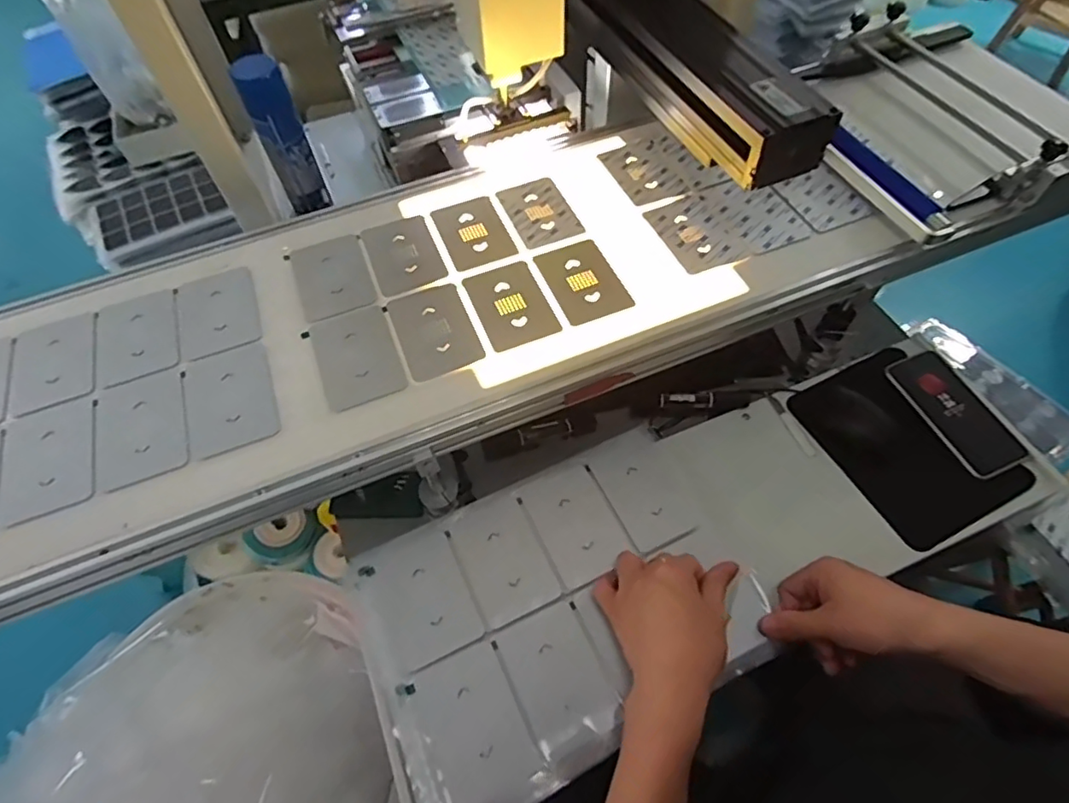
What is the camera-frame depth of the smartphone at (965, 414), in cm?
69.2
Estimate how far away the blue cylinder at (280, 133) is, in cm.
85.6
